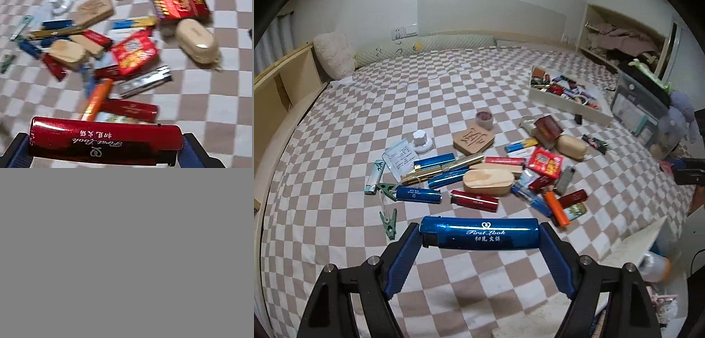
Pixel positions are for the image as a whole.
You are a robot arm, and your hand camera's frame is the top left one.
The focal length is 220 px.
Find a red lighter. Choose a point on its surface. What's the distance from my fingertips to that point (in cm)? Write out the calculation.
Where the fingertips would meet: at (108, 139), depth ≈ 12.9 cm
Red lighter: at (104, 141), depth ≈ 10.5 cm
Forward = object depth - fingertip depth = 10.5 - 12.9 = -2.4 cm
Right of the fingertips ≈ -0.2 cm
Down from the fingertips ≈ -0.6 cm
Total distance = sqrt(forward^2 + right^2 + down^2) = sqrt((-2.4)^2 + (-0.2)^2 + (-0.6)^2) = 2.5 cm
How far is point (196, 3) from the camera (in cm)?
30.7
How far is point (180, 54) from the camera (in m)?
0.314
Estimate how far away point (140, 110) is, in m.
0.288
